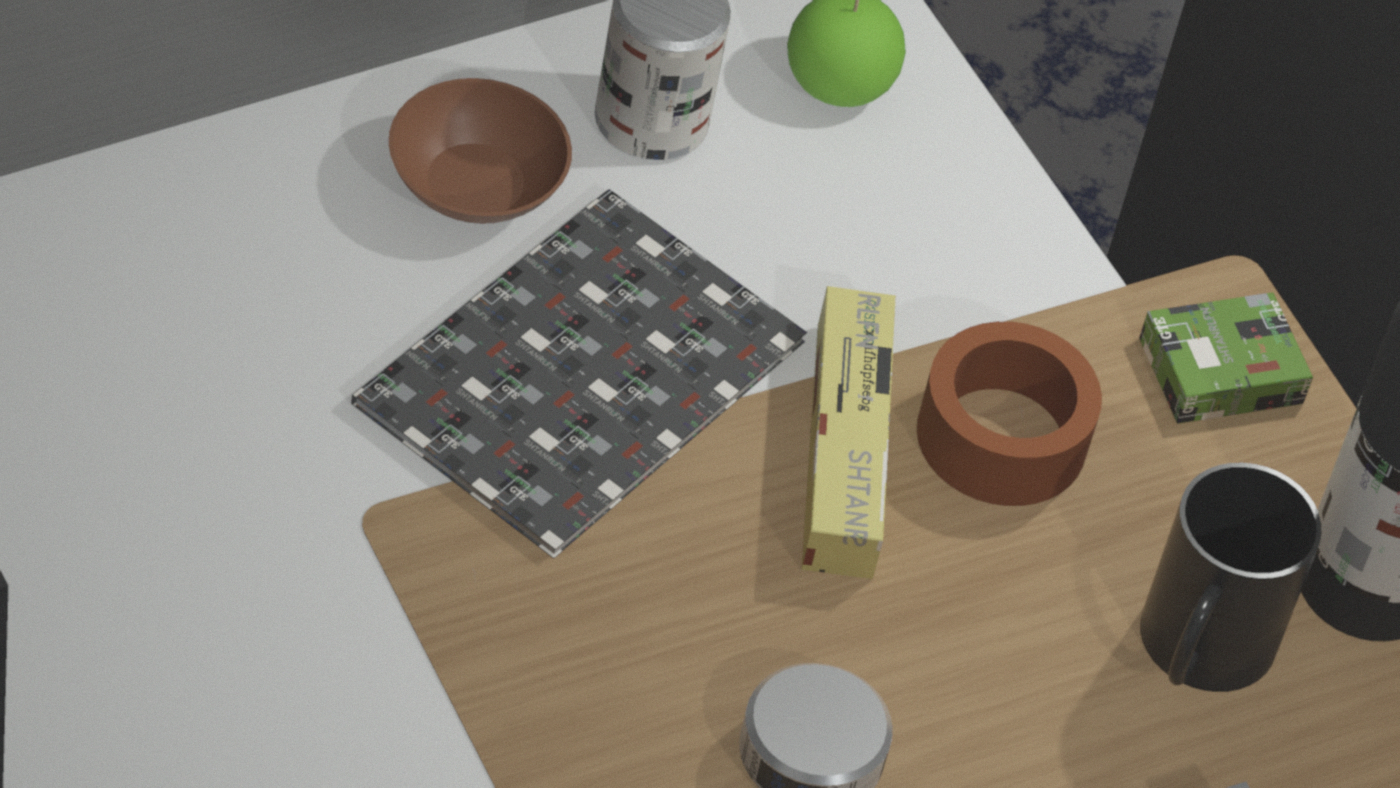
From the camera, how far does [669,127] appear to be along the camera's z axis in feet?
9.582

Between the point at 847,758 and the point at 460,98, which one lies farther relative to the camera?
the point at 460,98

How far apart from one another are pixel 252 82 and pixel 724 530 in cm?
43.3

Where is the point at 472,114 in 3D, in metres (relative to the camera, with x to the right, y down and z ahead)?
(-0.144, -0.177, 2.932)

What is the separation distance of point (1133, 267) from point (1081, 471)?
2.556ft

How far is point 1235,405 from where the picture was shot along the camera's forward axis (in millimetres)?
2869

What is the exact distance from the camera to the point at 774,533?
2772 mm

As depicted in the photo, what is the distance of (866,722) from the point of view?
265.1 cm

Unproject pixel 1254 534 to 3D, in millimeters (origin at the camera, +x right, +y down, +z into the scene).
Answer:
(328, 83, 2747)

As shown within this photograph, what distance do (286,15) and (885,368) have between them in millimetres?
436

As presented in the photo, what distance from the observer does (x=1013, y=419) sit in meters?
2.852

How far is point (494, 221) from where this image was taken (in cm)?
286.7

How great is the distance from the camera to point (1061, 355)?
2.826 metres

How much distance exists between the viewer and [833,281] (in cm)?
290.5

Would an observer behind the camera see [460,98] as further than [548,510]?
Yes

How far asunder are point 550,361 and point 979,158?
34.5cm

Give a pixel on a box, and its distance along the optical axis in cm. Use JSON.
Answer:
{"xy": [849, 433], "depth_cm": 277.7}

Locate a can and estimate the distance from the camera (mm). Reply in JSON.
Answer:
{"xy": [660, 75], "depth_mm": 2883}
